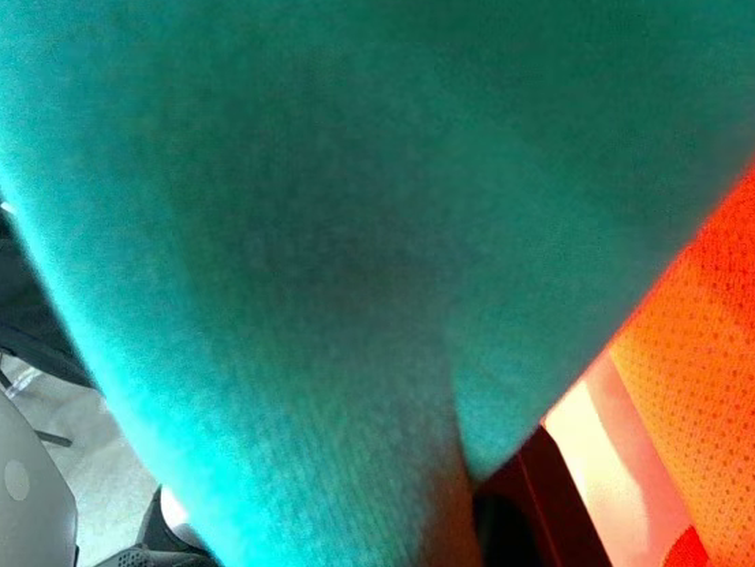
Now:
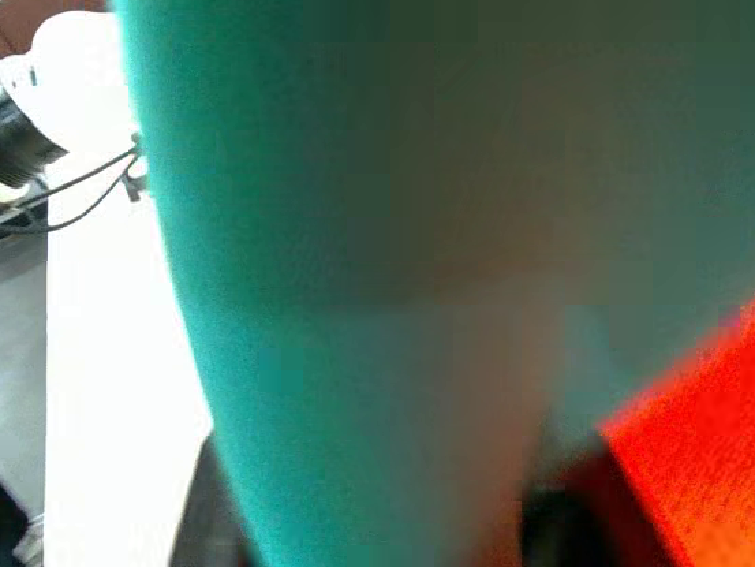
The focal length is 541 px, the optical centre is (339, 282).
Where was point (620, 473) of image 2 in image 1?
on the gripper
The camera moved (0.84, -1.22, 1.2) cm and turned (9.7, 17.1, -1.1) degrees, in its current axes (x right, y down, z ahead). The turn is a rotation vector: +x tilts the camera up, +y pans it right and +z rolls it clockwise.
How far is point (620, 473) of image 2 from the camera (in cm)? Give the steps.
Same point in image 1: it moves with the camera, so can't triangulate
Estimated depth ≈ 6.1 cm
